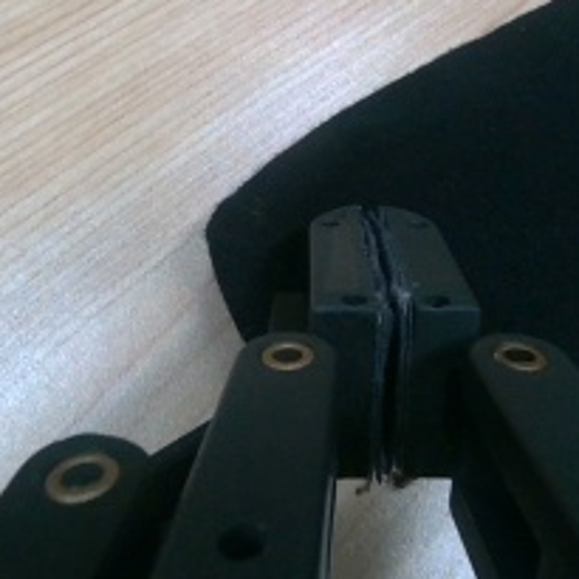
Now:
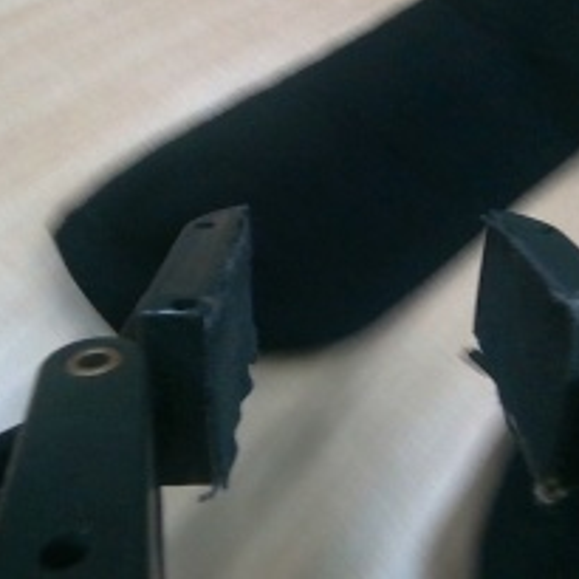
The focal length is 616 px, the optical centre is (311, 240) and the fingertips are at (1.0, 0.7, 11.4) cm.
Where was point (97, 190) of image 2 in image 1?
[252, 174]
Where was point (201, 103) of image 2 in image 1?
[389, 52]
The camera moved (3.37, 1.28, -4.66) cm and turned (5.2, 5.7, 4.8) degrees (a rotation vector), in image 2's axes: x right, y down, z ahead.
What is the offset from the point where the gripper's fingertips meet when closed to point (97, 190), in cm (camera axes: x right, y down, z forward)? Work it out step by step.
In image 1: (252, 174)
Lens distortion: small
With the camera's turn undone = (252, 174) rotated by (-5.2, -5.7, -4.8) degrees = (187, 237)
Shift in x = 187 - 97 = 90 px
Pixels from centre = 187 - 311 = -124 px
Depth = (focal length × move right - pixels from centre × move ahead) / shift = (616 × 3.37 - (-124) × (-4.66)) / 90 = (2075.92 - 577.84) / 90 = 1498.08 / 90 = 16.6 cm
Right of the camera = (x - centre x) × depth / focal length = (97 - 311) × 16.6 / 616 = -5.8 cm
Down from the camera = (y - centre y) × depth / focal length = (190 - 240) × 16.6 / 616 = -1.3 cm
Offset = (right, down, depth) - fingertips = (-5.8, -1.3, 16.6) - (1.0, 0.7, 11.4) = (-6.8, -2.0, 5.2) cm
Between the fingers? no
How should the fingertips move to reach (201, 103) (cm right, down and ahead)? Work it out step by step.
In image 1: (389, 52)
Lens distortion: small
With the camera's turn undone = (389, 52) rotated by (-5.2, -5.7, -4.8) degrees = (313, 109)
Shift in x = 313 - 201 = 112 px
Pixels from centre = 313 - 311 = 2 px
Depth = (focal length × move right - pixels from centre × move ahead) / shift = (616 × 3.37 - 2 × (-4.66)) / 112 = (2075.92 - (-9.32)) / 112 = 2085.24 / 112 = 18.6 cm
Right of the camera = (x - centre x) × depth / focal length = (201 - 311) × 18.6 / 616 = -3.3 cm
Down from the camera = (y - centre y) × depth / focal length = (103 - 240) × 18.6 / 616 = -4.1 cm
Offset = (right, down, depth) - fingertips = (-3.3, -4.1, 18.6) - (1.0, 0.7, 11.4) = (-4.3, -4.8, 7.2) cm
Between the fingers? no
